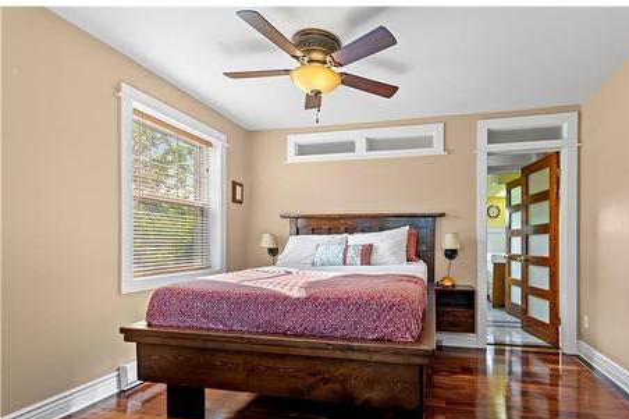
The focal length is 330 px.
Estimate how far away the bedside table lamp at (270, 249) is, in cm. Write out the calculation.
Endpoints: (262, 234), (277, 258)
Actual span ≈ 32.4 cm
Span in pixels = √((277 − 262)² + (258 − 234)²) = 28 px
Distance from the camera = focal length × actual span / span in pixels = 330 × 32.4 / 28 = 381.9 cm
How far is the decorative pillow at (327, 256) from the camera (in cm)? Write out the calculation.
Endpoints: (314, 255), (345, 255)
Actual span ≈ 30.0 cm
Span in pixels = 345 − 314 = 31 px
Distance from the camera = focal length × actual span / span in pixels = 330 × 30.0 / 31 = 319.4 cm
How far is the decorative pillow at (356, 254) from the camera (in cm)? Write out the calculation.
Endpoints: (344, 254), (371, 254)
Actual span ≈ 25.7 cm
Span in pixels = 371 − 344 = 27 px
Distance from the camera = focal length × actual span / span in pixels = 330 × 25.7 / 27 = 314.1 cm
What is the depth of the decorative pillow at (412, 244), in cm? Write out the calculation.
Endpoints: (411, 226), (413, 261)
Actual span ≈ 37.2 cm
Span in pixels = √((413 − 411)² + (261 − 226)²) = 35 px
Distance from the camera = focal length × actual span / span in pixels = 330 × 37.2 / 35 = 350.7 cm
